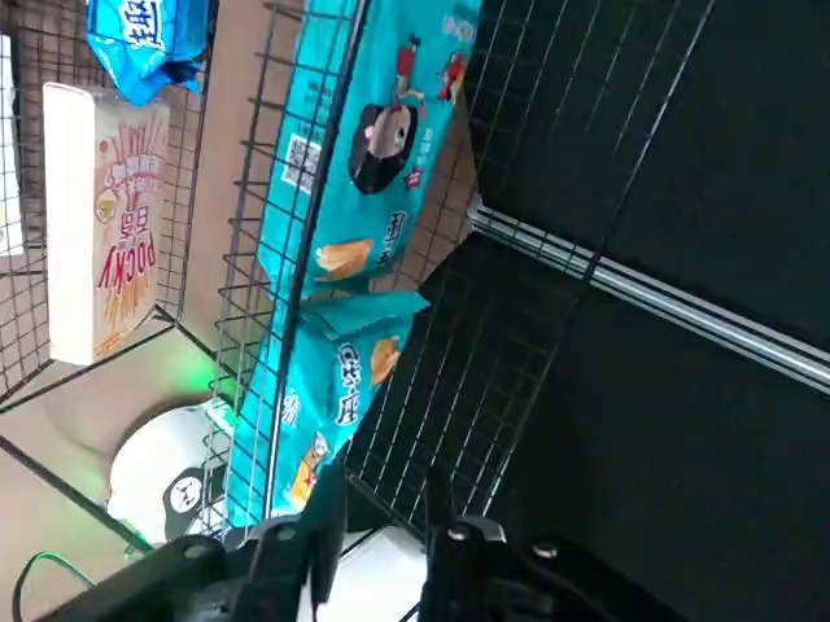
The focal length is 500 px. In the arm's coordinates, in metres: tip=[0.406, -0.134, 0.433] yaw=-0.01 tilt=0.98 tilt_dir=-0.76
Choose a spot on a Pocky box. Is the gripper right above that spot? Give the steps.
Pocky box: at (104, 219)
Going straight down, the gripper lands at: (93, 234)
Error right in the image ≈ 0.009 m
Error up in the image ≈ 0.003 m
Image right, in the arm's axes = (cos(yaw), sin(yaw)) = (cos(-0.01), sin(-0.01)) = (1.000, -0.010)
Image up, in the arm's axes = (-sin(yaw), cos(yaw)) = (0.010, 1.000)
Move = error right × image right + error up × image up = 0.009 × (1.000, -0.010) + 0.003 × (0.010, 1.000) = (0.009, 0.003) m
Target = tip + move = (0.406, -0.134) + (0.009, 0.003) = (0.415, -0.131) m
Distance to move = √(0.009² + 0.003²) = 0.009 m
Lined up (within 0.02 m)? 0.009 < 0.02, so yes
